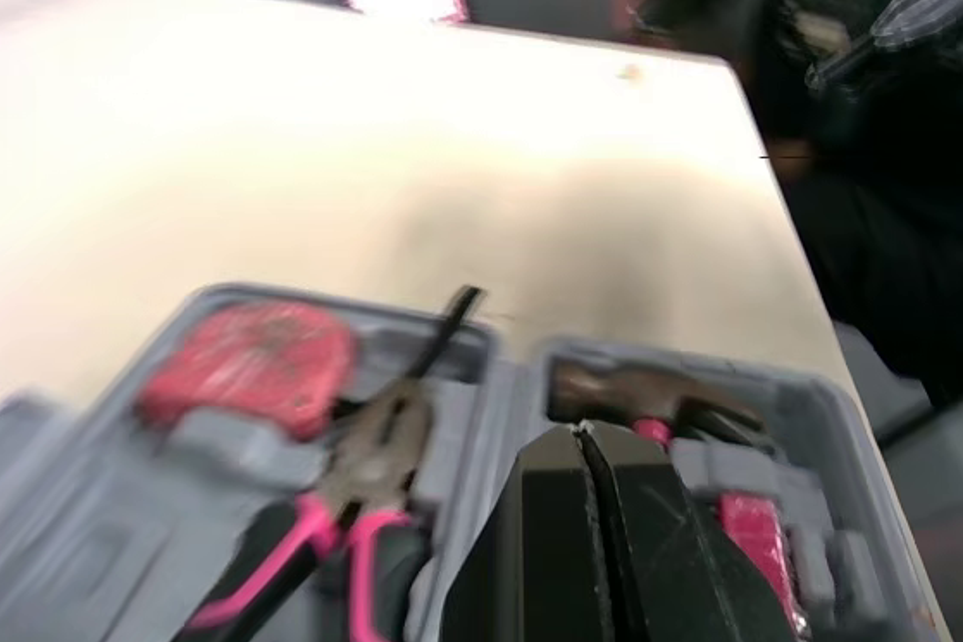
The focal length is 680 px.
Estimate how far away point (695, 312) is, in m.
0.321
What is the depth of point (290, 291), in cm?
25.4
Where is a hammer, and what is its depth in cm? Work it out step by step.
Pixel: (655, 400)
Edge pixels: (552, 380), (767, 434)
Size in pixels = sqrt((767 - 552)^2 + (434 - 380)^2) = 222 px
Real size: about 7.7 cm
Distance = focal length * real size / size in pixels = 680 * 7.7 / 222 = 23.6 cm
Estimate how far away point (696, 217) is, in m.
0.394
